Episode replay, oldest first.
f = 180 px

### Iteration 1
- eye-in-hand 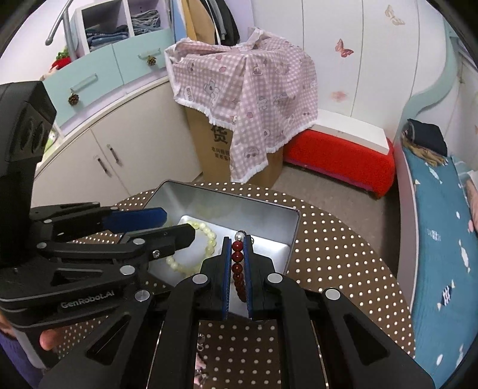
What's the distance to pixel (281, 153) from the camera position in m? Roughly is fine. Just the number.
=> 1.15
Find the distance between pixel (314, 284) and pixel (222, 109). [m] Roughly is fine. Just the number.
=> 0.70
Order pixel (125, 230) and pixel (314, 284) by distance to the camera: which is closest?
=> pixel (125, 230)

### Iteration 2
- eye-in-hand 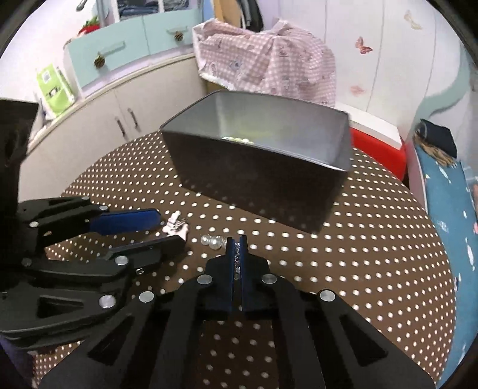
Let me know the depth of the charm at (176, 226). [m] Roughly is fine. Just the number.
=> 0.15
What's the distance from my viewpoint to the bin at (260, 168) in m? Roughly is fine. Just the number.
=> 0.12
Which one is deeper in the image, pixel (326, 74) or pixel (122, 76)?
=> pixel (326, 74)
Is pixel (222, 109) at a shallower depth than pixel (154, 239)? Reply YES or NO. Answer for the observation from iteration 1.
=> NO.
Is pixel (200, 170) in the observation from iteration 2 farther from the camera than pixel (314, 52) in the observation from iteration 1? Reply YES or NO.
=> NO.
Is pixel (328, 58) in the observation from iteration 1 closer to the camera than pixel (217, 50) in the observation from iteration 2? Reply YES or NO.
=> NO.
